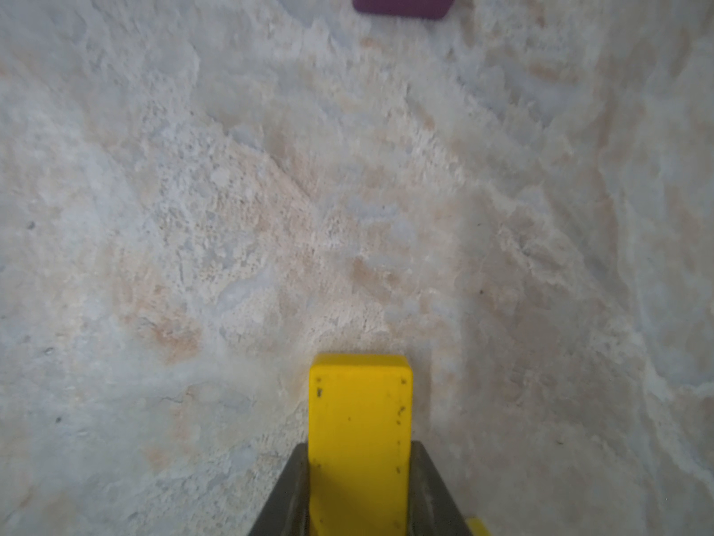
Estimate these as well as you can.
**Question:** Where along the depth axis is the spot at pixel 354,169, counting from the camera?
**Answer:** 0.101 meters

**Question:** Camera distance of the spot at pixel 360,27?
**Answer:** 0.101 meters

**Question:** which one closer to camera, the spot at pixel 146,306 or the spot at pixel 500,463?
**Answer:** The spot at pixel 146,306

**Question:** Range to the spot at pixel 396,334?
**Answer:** 0.104 meters

